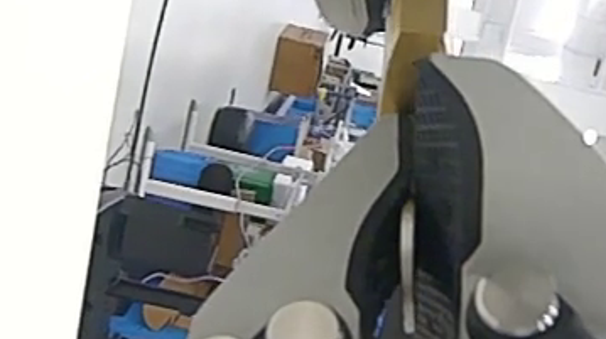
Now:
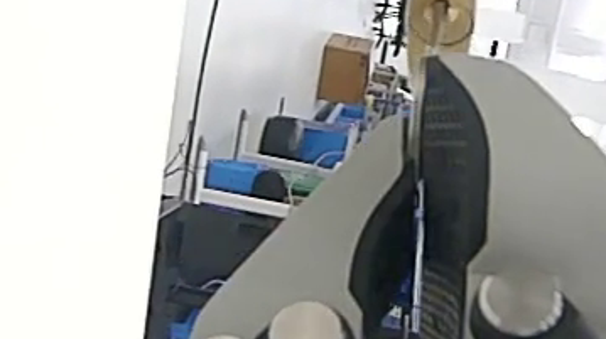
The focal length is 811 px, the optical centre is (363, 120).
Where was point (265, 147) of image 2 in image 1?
[214, 138]
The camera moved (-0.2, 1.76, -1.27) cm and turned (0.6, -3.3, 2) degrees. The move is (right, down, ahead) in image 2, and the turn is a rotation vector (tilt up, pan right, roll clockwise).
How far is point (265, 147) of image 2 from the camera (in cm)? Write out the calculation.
Same point in image 1: (214, 138)
Lens distortion: small
Without the rotation = (214, 138) rotated by (-0.6, 3.3, -2) degrees = (263, 151)
Disparity in y = 151 - 147 = 4 px, too small to triangulate
Depth by eye ≈ 466.0 cm
